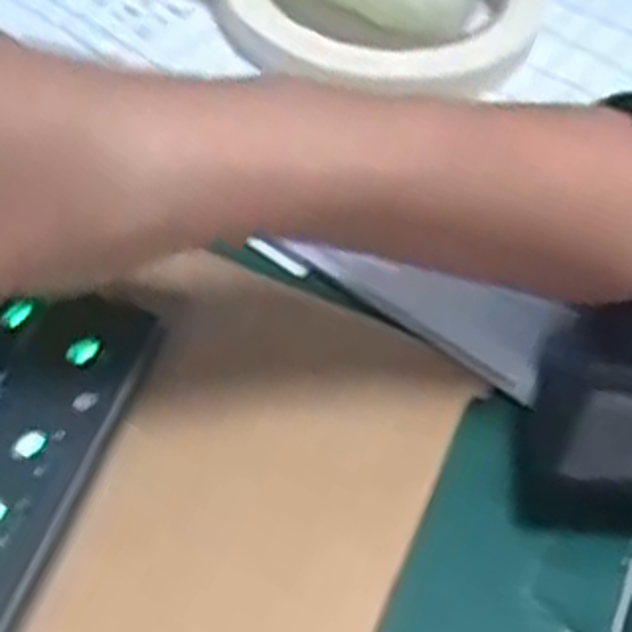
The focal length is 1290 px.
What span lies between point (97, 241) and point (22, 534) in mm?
62

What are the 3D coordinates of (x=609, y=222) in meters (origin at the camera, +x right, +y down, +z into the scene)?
(0.063, -0.020, 0.282)

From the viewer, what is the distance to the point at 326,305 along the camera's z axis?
33.2 centimetres

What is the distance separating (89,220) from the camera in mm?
261

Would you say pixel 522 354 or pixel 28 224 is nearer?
pixel 28 224

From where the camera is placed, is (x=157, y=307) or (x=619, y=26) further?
(x=619, y=26)

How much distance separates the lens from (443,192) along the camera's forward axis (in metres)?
0.273

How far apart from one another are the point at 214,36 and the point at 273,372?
0.136 metres

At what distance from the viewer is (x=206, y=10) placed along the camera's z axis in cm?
40.5

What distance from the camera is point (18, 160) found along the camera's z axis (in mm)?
258

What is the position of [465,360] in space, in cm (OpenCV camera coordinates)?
(3.8, 1.1, 33.2)

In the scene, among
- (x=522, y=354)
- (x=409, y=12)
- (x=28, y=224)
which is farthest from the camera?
(x=409, y=12)

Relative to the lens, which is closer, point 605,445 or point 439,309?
point 605,445

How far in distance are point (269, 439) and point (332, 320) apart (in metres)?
0.044

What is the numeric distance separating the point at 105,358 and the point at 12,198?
0.050 metres

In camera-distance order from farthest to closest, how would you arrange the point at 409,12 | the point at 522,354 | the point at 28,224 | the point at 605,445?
the point at 409,12 > the point at 522,354 > the point at 605,445 > the point at 28,224

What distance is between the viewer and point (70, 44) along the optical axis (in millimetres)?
392

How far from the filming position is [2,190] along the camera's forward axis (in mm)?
260

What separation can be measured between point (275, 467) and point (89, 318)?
2.19 inches

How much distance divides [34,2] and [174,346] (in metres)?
0.153

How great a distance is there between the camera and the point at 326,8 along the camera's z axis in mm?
399

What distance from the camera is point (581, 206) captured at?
280mm

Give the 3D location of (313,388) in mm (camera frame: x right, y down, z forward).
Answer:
(-1, 17, 307)
